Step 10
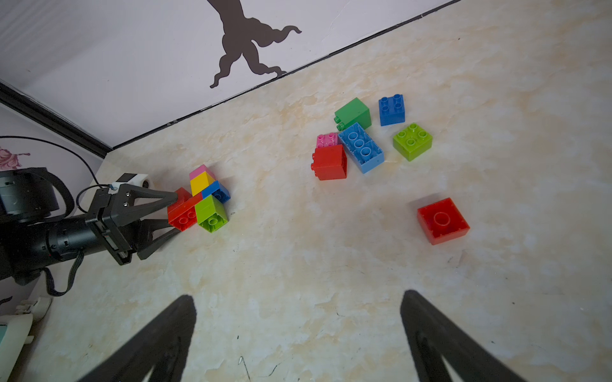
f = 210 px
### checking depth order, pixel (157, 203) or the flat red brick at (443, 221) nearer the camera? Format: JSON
{"value": "flat red brick at (443, 221)"}

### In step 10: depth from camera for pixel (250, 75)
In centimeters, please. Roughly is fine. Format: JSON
{"value_cm": 52}

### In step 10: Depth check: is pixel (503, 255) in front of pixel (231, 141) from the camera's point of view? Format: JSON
{"value": true}

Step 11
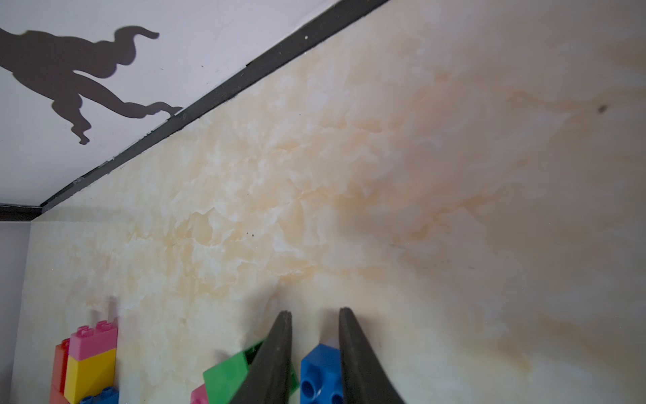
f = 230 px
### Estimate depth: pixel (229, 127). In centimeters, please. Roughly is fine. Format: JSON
{"value_cm": 20}

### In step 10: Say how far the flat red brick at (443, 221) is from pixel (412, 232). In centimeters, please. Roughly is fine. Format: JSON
{"value_cm": 3}

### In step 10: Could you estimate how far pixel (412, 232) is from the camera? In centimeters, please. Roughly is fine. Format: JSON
{"value_cm": 23}

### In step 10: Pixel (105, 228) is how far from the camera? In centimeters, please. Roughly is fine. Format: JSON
{"value_cm": 29}

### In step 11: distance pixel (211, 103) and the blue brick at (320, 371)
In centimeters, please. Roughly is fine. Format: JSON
{"value_cm": 22}

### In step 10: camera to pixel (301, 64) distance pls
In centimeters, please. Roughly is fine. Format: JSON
{"value_cm": 50}

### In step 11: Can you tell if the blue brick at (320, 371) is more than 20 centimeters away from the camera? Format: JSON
{"value": false}

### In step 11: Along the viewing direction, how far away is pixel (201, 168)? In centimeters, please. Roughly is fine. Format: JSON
{"value_cm": 21}

